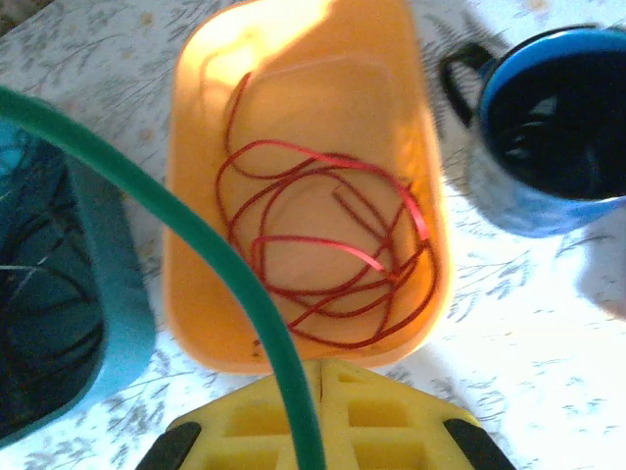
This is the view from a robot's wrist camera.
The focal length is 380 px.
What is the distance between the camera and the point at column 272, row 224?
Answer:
284 mm
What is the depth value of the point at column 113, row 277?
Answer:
248 mm
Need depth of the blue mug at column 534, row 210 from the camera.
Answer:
185 mm
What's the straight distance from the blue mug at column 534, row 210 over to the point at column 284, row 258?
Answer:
160 mm
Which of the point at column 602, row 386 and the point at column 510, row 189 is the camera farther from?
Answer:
The point at column 602, row 386
